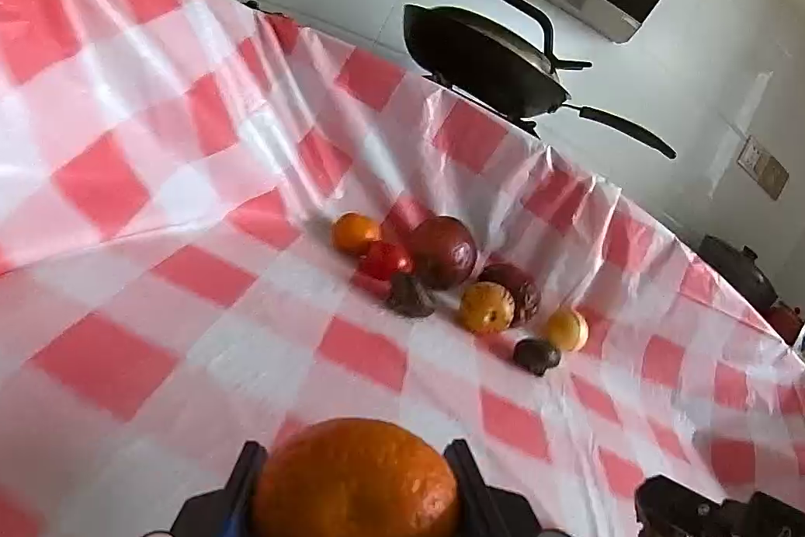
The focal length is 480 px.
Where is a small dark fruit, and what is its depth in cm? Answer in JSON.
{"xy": [508, 275], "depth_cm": 43.0}
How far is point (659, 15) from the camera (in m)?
0.73
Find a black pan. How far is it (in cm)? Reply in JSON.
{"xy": [466, 50], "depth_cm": 58.8}
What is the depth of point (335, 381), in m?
0.26
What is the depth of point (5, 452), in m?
0.14
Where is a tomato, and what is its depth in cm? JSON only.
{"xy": [383, 260], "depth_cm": 39.1}
